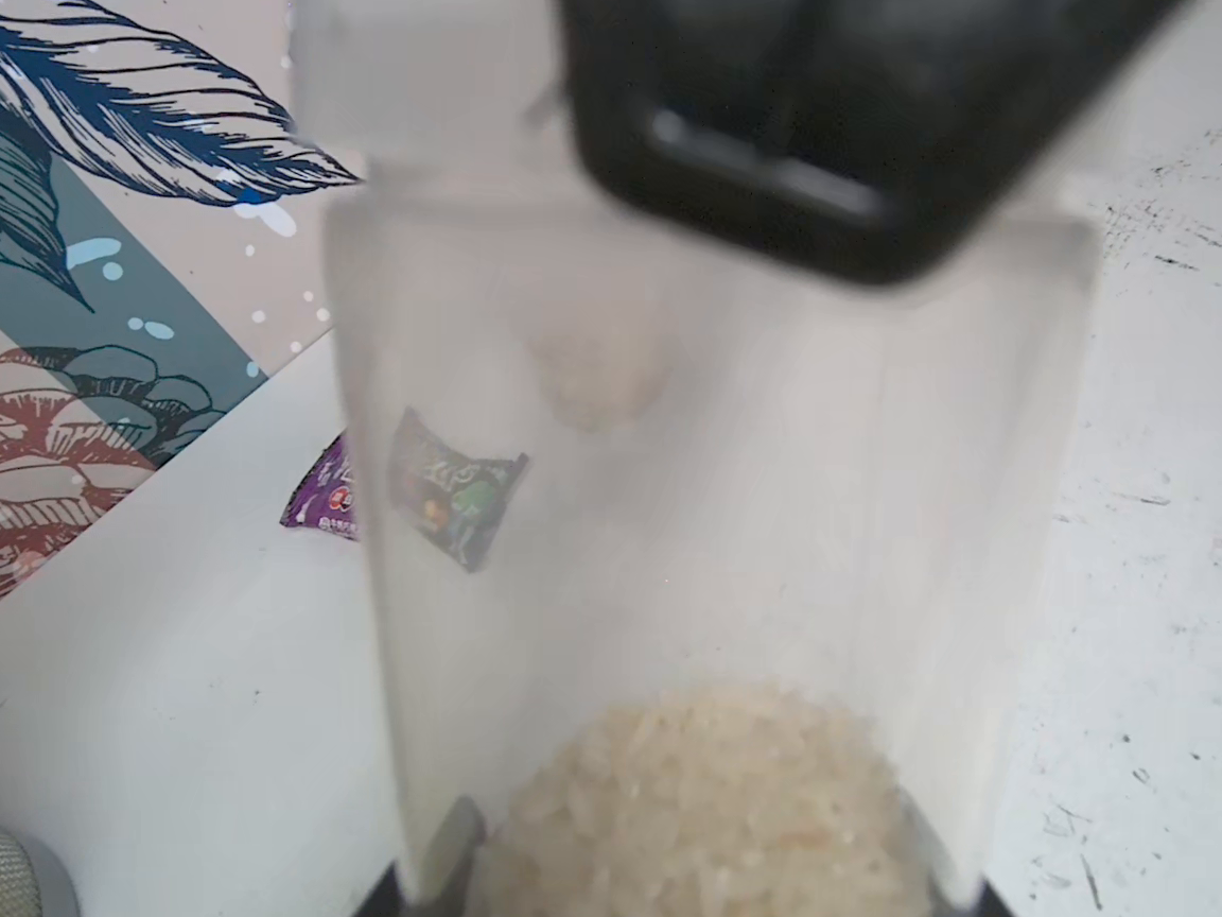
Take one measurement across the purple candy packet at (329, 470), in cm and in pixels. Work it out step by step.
Real size ≈ 4.8 cm
Opposite edges: (319, 527), (336, 438)
Size in the image = √((336 - 319)² + (527 - 438)²) = 91 px
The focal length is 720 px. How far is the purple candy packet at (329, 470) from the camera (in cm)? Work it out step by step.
Depth = focal length × real size / size in the image = 720 × 4.8 / 91 = 38.0 cm
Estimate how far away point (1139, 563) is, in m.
0.24
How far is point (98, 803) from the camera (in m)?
0.29
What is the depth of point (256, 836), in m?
0.26
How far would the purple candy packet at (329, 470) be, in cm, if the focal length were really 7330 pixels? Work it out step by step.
Depth = focal length × real size / size in the image = 7330 × 4.8 / 91 = 386.6 cm
